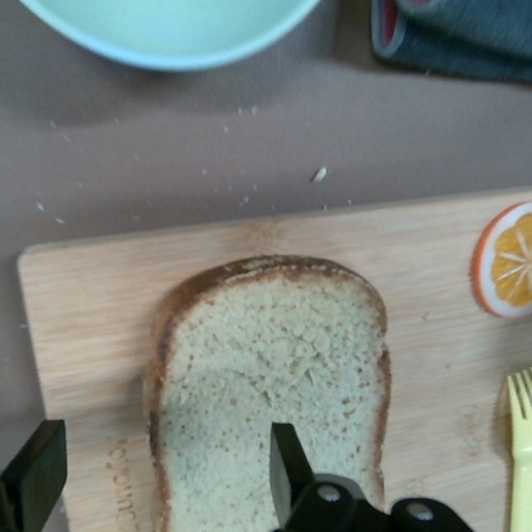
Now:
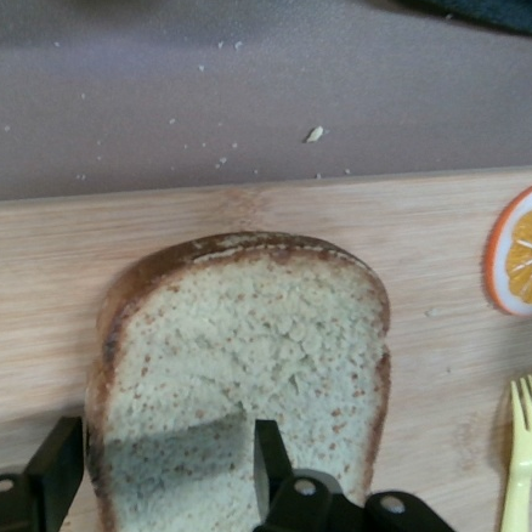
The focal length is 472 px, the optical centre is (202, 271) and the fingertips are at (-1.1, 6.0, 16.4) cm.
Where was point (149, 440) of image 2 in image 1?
[194, 422]
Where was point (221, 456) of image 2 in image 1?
[252, 436]
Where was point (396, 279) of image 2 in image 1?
[394, 290]
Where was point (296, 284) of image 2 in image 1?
[307, 296]
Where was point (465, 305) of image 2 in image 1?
[458, 310]
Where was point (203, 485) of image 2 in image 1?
[238, 460]
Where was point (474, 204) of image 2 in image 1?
[459, 224]
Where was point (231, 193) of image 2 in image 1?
[252, 226]
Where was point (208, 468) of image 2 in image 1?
[242, 446]
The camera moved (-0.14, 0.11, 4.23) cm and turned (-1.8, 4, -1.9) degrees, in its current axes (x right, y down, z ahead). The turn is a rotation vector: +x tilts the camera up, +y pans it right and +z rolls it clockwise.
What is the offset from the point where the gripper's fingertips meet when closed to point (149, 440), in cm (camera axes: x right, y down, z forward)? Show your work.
Same point in image 1: (194, 422)
Lens distortion: small
Without the rotation = (194, 422) rotated by (1.8, -4, 1.9) degrees = (156, 405)
Parallax in y = 405 - 440 = -35 px
Pixels from centre = 405 - 271 = 134 px
Depth = (focal length * move down - pixels from centre * move ahead) / parallax = (472 * 0.11 - 134 * 4.23) / (-35) = (51.92 - 566.82) / (-35) = -514.9 / (-35) = 14.7 cm
Right of the camera = (x - centre x) * depth / focal length = (149 - 202) * 14.7 / 472 = -1.7 cm
Down from the camera = (y - centre y) * depth / focal length = (440 - 271) * 14.7 / 472 = 5.3 cm
From the fingertips = (right, down, depth) - fingertips = (-1.7, 5.3, 14.7) - (-1.1, 6.0, 16.4) = (-0.6, -0.7, -1.7) cm
Between the fingers? yes
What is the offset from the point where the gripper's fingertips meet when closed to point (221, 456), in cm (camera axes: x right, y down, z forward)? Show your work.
Same point in image 1: (252, 436)
Lens distortion: small
Without the rotation = (252, 436) rotated by (1.8, -4, 1.9) degrees = (213, 420)
Parallax in y = 420 - 456 = -36 px
Pixels from centre = 420 - 271 = 149 px
Depth = (focal length * move down - pixels from centre * move ahead) / parallax = (472 * 0.11 - 149 * 4.23) / (-36) = (51.92 - 630.27) / (-36) = -578.35 / (-36) = 16.1 cm
Right of the camera = (x - centre x) * depth / focal length = (221 - 202) * 16.1 / 472 = 0.6 cm
Down from the camera = (y - centre y) * depth / focal length = (456 - 271) * 16.1 / 472 = 6.3 cm
From the fingertips = (right, down, depth) - fingertips = (0.6, 6.3, 16.1) - (-1.1, 6.0, 16.4) = (1.7, 0.3, -0.3) cm
Between the fingers? yes
